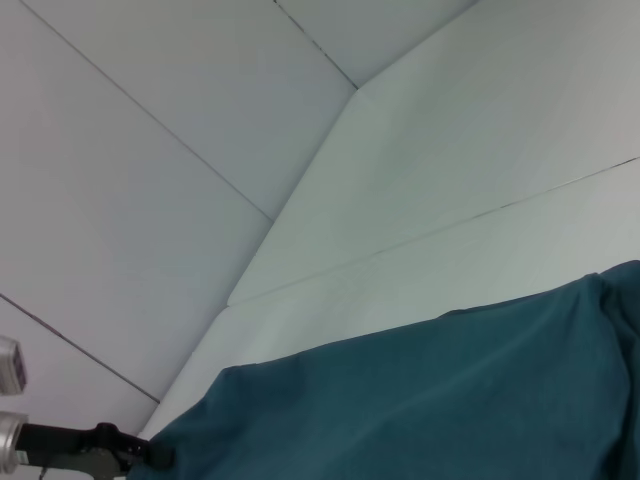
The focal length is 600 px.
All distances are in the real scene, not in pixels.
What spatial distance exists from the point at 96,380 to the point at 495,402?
0.723 m

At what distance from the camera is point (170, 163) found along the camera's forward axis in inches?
42.77

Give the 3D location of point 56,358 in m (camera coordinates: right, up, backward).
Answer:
(-0.400, -0.172, -0.909)

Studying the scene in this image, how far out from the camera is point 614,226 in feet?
1.447

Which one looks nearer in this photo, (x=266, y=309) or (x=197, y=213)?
(x=266, y=309)

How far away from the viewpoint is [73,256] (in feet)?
3.139

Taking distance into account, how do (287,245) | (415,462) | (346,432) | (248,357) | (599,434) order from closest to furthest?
(599,434)
(415,462)
(346,432)
(248,357)
(287,245)

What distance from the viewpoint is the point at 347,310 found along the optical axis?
2.211 feet

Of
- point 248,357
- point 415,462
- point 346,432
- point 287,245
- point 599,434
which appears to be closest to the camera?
point 599,434

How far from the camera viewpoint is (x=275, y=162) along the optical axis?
1216 millimetres

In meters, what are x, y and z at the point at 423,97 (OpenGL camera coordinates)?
(0.157, 0.233, -0.974)

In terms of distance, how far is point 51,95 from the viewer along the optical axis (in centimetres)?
99.0

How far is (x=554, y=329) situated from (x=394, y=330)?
169 mm

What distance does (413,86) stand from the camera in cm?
105.5

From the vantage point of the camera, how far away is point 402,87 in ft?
3.628

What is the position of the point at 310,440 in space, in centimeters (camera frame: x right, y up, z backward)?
(-1.3, -17.1, -52.6)

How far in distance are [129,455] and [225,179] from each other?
653 millimetres

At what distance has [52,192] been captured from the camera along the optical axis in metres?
0.959

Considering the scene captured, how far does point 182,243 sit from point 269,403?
20.40 inches

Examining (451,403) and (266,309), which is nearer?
(451,403)

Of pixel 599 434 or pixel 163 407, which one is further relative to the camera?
pixel 163 407

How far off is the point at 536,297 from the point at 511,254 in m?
0.091

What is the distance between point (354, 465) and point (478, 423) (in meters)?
0.116
